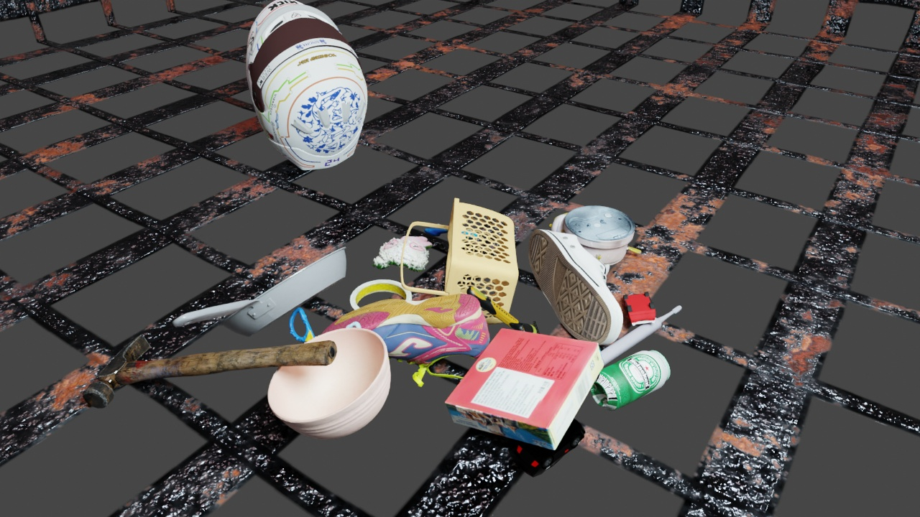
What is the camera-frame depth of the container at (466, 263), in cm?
99.6
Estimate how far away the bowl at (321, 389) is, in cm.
80.0
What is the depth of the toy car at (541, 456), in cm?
76.5
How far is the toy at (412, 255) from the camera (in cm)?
111.2
